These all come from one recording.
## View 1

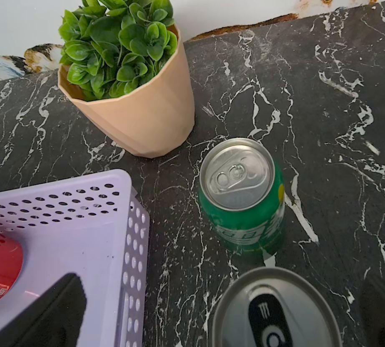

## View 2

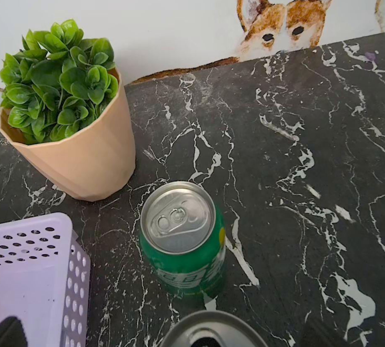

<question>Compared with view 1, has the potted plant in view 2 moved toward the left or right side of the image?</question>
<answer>Left</answer>
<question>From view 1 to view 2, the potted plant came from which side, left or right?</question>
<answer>Right</answer>
